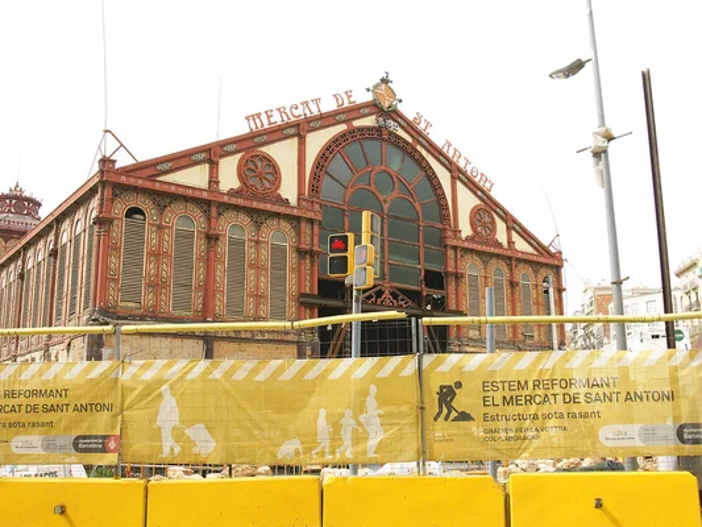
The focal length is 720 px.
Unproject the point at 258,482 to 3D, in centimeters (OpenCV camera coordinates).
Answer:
(-98, 234, 775)

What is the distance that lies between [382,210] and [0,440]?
23483 mm

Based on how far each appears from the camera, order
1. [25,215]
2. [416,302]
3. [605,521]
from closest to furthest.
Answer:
[605,521] → [416,302] → [25,215]

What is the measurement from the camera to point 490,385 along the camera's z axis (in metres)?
8.05

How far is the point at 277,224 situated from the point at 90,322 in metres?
7.67

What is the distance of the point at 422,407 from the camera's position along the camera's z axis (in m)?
8.00

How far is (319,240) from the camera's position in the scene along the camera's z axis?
93.5 ft

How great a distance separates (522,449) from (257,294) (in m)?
19.4

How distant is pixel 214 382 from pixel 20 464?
2466mm

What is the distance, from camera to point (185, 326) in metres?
8.58

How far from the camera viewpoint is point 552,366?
8.04 metres

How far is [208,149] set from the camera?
26.3 metres

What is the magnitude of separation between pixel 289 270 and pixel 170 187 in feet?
17.6

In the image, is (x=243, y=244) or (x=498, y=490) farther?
(x=243, y=244)

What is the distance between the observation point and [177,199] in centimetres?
2546

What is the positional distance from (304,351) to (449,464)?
1730 cm

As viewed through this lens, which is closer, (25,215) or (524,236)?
(524,236)

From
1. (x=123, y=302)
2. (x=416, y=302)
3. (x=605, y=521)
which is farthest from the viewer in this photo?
(x=416, y=302)

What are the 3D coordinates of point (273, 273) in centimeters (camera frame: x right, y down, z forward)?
(-289, 37, 2701)

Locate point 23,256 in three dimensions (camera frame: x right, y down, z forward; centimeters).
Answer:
(-1435, -32, 3200)

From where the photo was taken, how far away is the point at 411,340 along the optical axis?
8878mm

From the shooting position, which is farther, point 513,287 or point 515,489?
point 513,287

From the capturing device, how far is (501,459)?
7845mm
